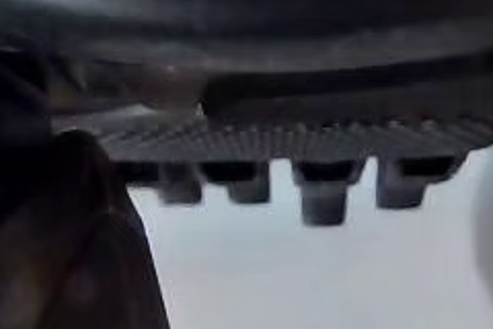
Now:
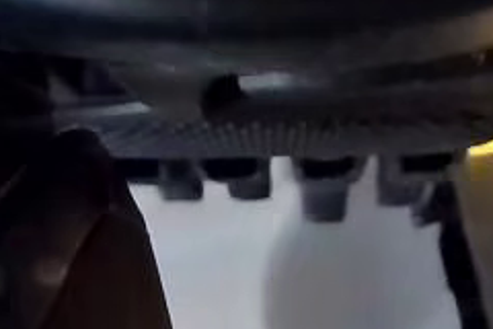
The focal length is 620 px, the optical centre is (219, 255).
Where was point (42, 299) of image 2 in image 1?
on the gripper
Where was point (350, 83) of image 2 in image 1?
on the gripper
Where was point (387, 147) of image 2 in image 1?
on the gripper
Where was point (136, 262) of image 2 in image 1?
on the gripper
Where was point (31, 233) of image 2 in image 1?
on the gripper
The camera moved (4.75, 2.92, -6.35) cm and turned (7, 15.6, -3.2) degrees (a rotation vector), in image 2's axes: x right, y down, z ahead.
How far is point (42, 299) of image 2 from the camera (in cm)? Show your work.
In image 1: it moves with the camera, so can't triangulate
Depth: about 6.1 cm
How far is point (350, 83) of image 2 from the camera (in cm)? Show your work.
In image 1: it moves with the camera, so can't triangulate
Depth: about 7.0 cm
